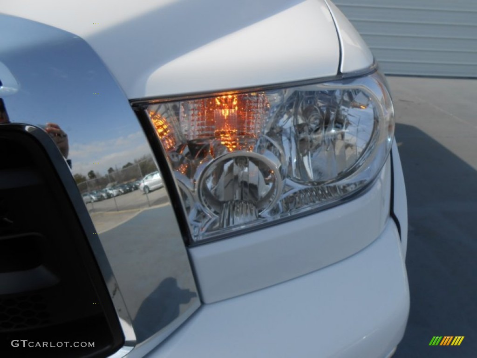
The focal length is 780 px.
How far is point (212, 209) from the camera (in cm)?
138.3
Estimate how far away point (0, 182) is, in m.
1.239
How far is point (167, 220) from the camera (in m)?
1.304
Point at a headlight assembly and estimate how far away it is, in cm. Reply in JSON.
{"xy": [273, 150], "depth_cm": 139.7}
